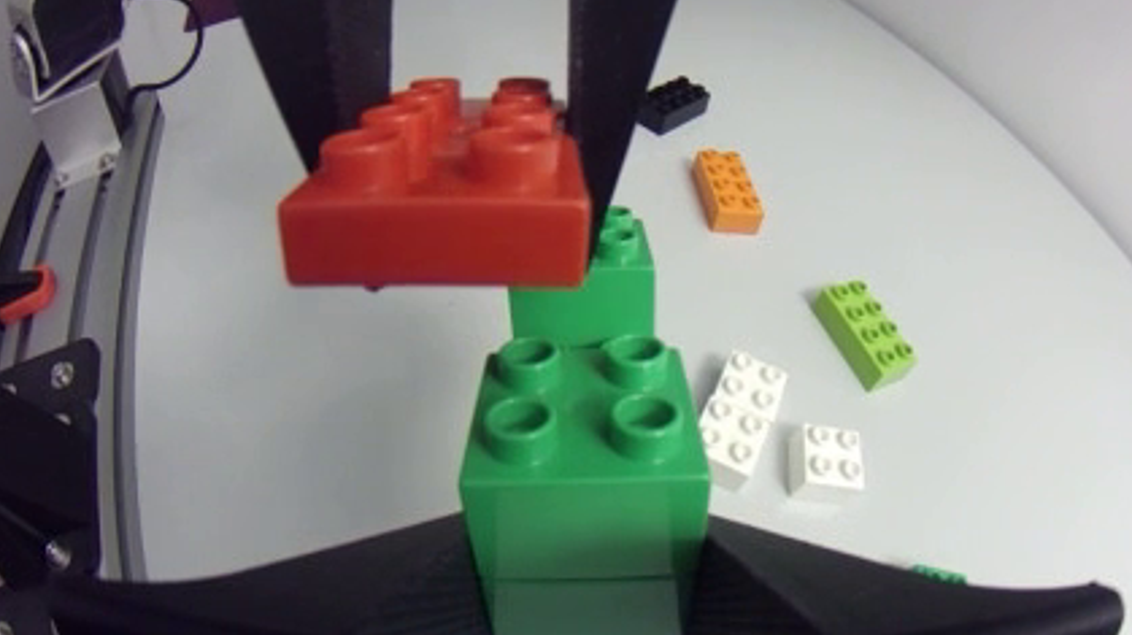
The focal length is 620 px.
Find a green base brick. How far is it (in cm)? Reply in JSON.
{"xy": [582, 474], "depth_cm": 7.6}
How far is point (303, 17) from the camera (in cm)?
6.6
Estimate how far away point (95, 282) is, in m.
0.245
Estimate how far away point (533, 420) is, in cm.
8.5
